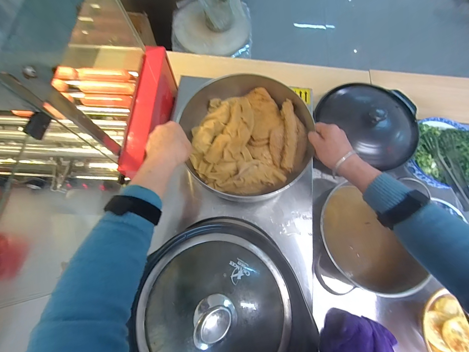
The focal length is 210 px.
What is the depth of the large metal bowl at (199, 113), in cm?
50.3
